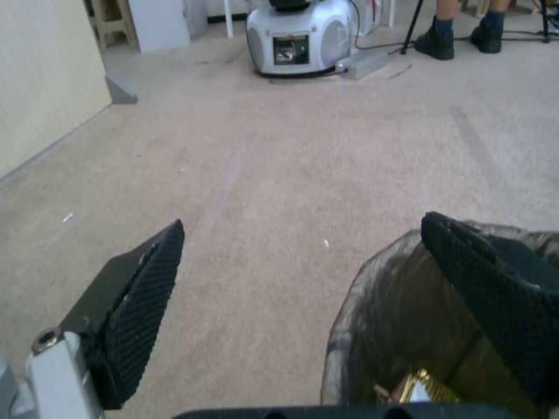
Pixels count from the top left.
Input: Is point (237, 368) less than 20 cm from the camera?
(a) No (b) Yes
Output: a
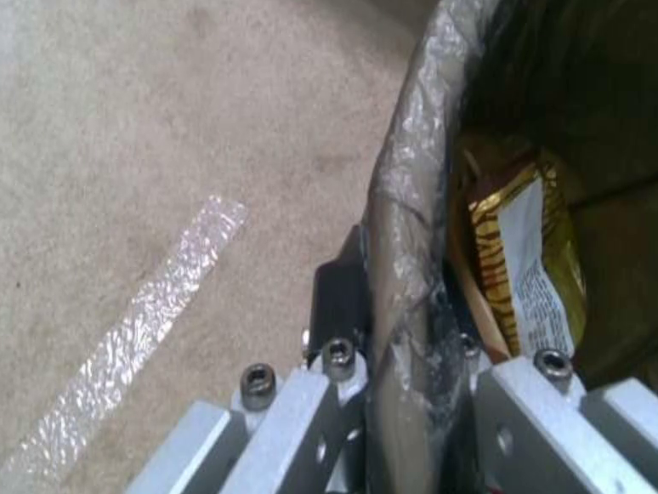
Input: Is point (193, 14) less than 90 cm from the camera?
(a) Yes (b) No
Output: a
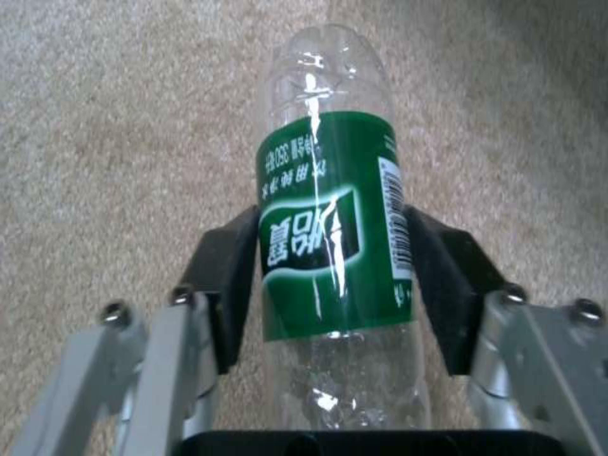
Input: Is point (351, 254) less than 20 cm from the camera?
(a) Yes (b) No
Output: a
